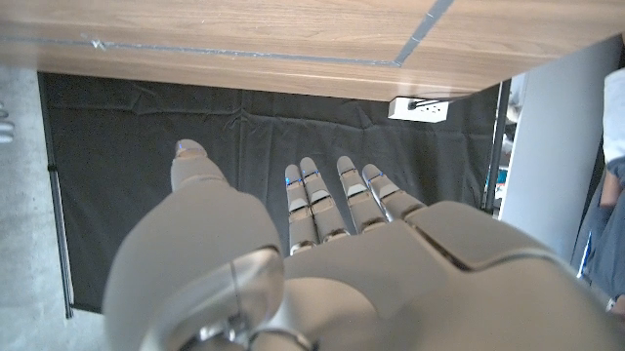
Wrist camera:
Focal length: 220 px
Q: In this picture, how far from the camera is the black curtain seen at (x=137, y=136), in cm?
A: Roughly 77.2 cm
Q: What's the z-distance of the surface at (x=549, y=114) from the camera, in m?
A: Roughly 1.146 m
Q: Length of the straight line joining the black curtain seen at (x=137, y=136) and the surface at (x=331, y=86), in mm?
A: Roughly 705 mm
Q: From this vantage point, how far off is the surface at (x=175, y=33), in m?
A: Roughly 0.379 m
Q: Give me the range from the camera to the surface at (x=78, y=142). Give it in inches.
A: Roughly 31.8 in
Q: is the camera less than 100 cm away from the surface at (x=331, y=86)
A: Yes
